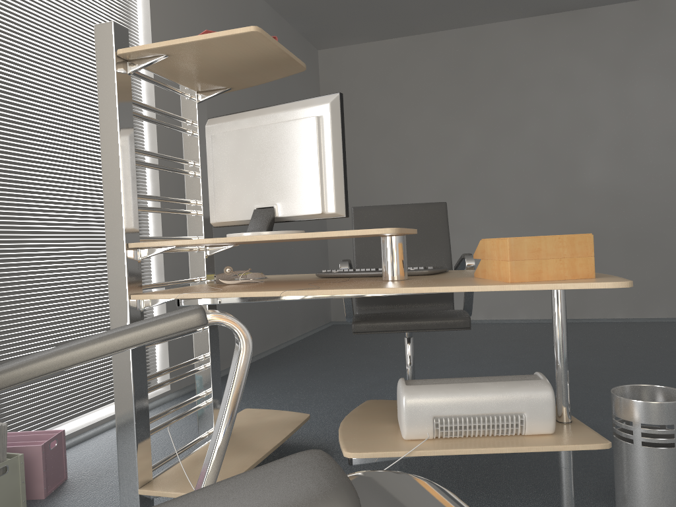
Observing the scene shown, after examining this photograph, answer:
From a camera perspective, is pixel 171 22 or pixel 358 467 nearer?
pixel 358 467

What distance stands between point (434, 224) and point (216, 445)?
2392mm

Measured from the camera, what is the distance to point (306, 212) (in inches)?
69.5

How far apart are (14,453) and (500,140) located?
504cm

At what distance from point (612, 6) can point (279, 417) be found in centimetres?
513

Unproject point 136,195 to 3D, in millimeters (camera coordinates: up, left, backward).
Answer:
(182, 634, -1847)

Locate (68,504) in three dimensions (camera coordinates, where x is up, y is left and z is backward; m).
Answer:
(-0.87, 0.93, -2.03)

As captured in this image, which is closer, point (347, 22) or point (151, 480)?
point (151, 480)

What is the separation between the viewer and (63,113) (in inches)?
111

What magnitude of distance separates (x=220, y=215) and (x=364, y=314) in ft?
2.84

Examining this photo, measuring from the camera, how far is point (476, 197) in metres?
5.92

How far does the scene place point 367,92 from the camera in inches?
245

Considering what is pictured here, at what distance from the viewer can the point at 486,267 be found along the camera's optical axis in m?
1.68

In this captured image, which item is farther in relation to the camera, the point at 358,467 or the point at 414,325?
the point at 414,325

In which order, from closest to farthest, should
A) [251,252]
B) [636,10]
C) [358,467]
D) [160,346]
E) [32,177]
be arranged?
[358,467] < [32,177] < [160,346] < [251,252] < [636,10]

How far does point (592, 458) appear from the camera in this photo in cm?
221

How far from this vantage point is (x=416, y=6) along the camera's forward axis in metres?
5.32

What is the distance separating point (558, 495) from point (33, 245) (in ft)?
7.69

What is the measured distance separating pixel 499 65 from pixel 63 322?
4755 mm

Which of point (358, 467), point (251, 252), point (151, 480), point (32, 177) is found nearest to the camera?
point (151, 480)

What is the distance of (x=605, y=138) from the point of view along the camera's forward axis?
18.2 feet

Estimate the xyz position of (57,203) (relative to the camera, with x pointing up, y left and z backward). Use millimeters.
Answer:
(235, 1322, -2761)

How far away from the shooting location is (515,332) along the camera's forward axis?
17.2 feet
